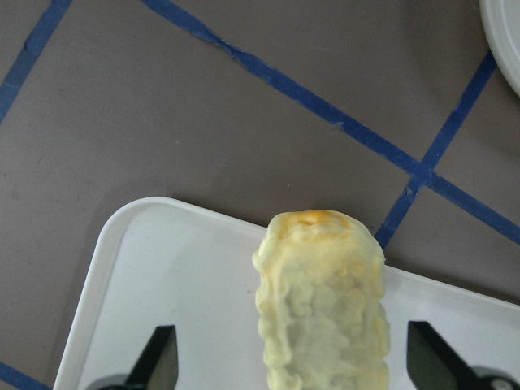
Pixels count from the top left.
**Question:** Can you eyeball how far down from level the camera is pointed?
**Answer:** 85 degrees

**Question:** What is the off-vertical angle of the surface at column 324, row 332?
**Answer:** 83 degrees

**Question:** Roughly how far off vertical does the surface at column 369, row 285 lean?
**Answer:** 73 degrees

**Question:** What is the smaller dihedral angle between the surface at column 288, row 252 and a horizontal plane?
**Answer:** 22 degrees

